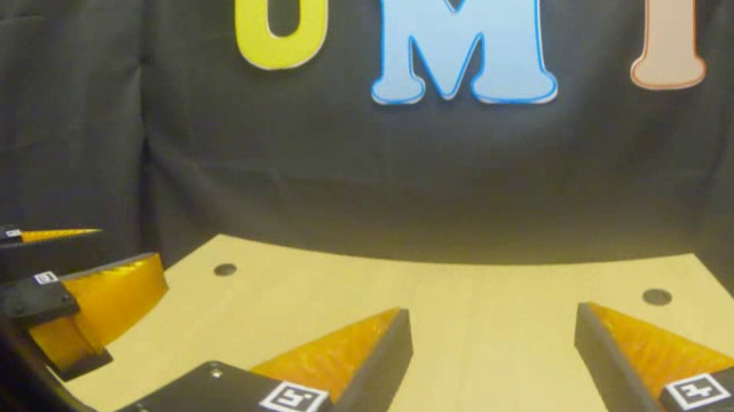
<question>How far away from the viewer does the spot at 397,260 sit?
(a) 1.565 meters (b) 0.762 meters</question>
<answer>(b) 0.762 meters</answer>
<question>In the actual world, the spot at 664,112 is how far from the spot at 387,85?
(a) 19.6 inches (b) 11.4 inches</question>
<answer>(a) 19.6 inches</answer>
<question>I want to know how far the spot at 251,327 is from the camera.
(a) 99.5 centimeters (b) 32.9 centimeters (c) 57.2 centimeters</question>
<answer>(c) 57.2 centimeters</answer>
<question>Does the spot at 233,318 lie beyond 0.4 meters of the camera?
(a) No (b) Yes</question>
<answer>(b) Yes</answer>
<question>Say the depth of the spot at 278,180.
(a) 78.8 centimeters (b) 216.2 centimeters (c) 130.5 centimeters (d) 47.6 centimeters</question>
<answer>(a) 78.8 centimeters</answer>
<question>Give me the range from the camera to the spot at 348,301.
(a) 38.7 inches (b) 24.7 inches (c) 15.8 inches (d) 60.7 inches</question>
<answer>(b) 24.7 inches</answer>
